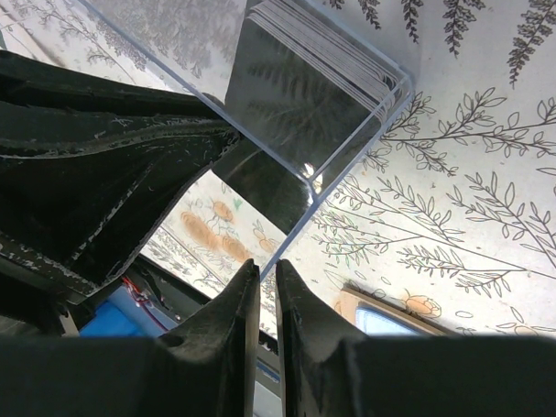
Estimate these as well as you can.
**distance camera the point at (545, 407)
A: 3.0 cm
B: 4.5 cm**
A

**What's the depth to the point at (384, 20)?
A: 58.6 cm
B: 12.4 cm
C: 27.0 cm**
B

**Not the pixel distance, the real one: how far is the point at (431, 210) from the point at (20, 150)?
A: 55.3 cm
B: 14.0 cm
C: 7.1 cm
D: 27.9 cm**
B

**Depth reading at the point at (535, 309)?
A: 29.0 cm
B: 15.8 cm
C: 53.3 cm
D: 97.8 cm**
B

